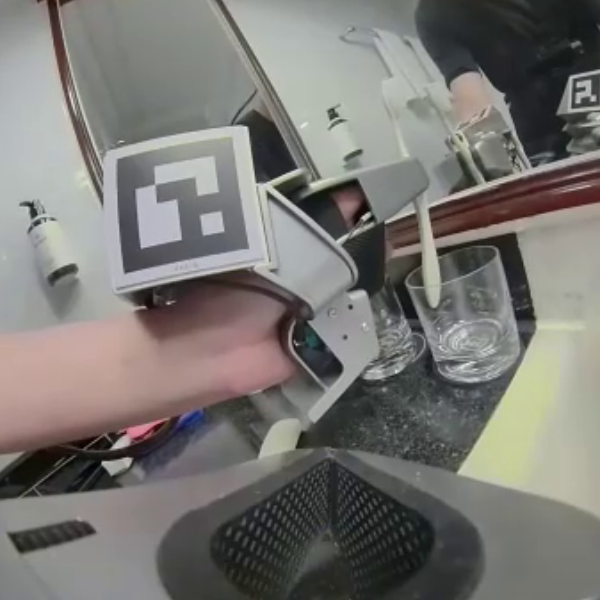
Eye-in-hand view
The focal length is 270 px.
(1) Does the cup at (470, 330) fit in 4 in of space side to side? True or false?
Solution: True.
